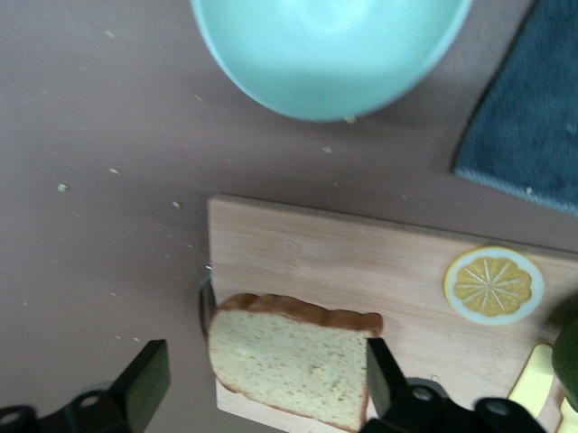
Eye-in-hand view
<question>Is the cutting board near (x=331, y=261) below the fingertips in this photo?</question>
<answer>No</answer>
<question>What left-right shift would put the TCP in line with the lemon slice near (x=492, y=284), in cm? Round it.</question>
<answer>Right: 15 centimetres</answer>
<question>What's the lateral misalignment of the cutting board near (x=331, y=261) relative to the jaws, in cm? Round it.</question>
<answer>Right: 4 centimetres</answer>
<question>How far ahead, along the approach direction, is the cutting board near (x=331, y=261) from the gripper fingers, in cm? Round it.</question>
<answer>About 10 centimetres</answer>
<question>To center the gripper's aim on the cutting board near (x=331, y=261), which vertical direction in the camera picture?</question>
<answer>Up</answer>
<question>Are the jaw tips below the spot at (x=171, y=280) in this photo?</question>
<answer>Yes</answer>
